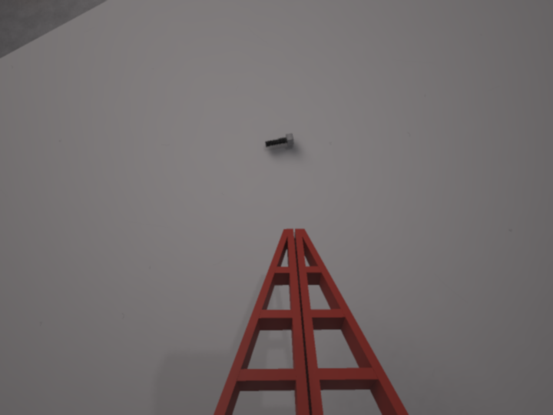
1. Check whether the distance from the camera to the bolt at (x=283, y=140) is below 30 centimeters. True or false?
True.
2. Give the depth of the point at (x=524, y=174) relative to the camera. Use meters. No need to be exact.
It's 0.20 meters away.
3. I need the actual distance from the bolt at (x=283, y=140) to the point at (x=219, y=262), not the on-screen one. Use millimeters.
roughly 111 millimeters
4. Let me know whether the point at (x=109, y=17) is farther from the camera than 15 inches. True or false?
False.
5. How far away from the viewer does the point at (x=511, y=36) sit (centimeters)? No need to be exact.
It's roughly 23 centimeters from the lens.
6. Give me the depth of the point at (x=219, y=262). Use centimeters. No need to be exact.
About 20 centimeters from the camera.
